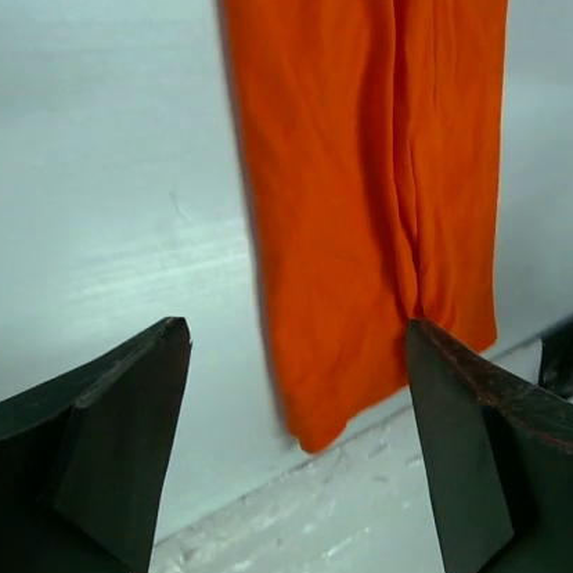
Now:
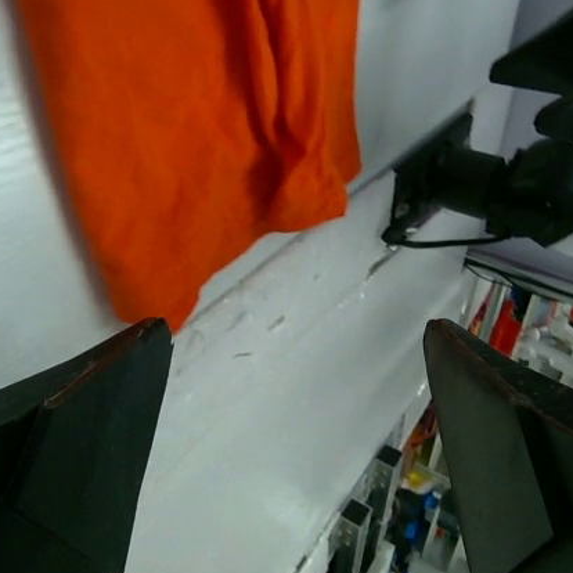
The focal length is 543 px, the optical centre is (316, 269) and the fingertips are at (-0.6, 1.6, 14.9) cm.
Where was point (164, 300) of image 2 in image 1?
[320, 424]
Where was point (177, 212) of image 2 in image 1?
[337, 366]
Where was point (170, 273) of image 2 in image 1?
[327, 407]
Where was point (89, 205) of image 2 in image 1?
[281, 357]
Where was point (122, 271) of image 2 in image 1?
[295, 403]
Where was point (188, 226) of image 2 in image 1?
[344, 376]
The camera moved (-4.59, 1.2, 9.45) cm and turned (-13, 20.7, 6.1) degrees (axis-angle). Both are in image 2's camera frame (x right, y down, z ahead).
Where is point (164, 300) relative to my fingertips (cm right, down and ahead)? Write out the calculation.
Match in image 1: (320, 424)
Lens distortion: small
Corrected for the turn = (320, 424) rotated by (13, -20.7, -6.1) degrees = (130, 310)
Parallax in x = 130 − 164 = -34 px
Pixels from centre = 130 − 316 = -186 px
Depth = (focal length × move right − pixels from centre × move ahead) ÷ parallax = (543 × (-4.59) − (-186) × 9.45) ÷ (-34) = (-2492.37 − (-1757.7)) ÷ (-34) = -734.67 ÷ (-34) = 21.6 cm
Right of the camera = (x − centre x) × depth ÷ focal length = (164 − 316) × 21.6 ÷ 543 = -6.0 cm
Down from the camera = (y − centre y) × depth ÷ focal length = (300 − 269) × 21.6 ÷ 543 = 1.2 cm
Offset = (right, down, depth) − fingertips = (-6.0, 1.2, 21.6) − (-0.6, 1.6, 14.9) = (-5.4, -0.4, 6.7) cm
Between the fingers? no
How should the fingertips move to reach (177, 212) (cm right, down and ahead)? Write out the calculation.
Match in image 1: (337, 366)
Lens distortion: small
Corrected for the turn = (337, 366) rotated by (13, -20.7, -6.1) degrees = (139, 250)
Parallax in x = 139 − 177 = -38 px
Pixels from centre = 139 − 316 = -177 px
Depth = (focal length × move right − pixels from centre × move ahead) ÷ parallax = (543 × (-4.59) − (-177) × 9.45) ÷ (-38) = (-2492.37 − (-1672.65)) ÷ (-38) = -819.72 ÷ (-38) = 21.6 cm
Right of the camera = (x − centre x) × depth ÷ focal length = (177 − 316) × 21.6 ÷ 543 = -5.5 cm
Down from the camera = (y − centre y) × depth ÷ focal length = (212 − 269) × 21.6 ÷ 543 = -2.3 cm
Offset = (right, down, depth) − fingertips = (-5.5, -2.3, 21.6) − (-0.6, 1.6, 14.9) = (-4.9, -3.9, 6.7) cm
Between the fingers? no
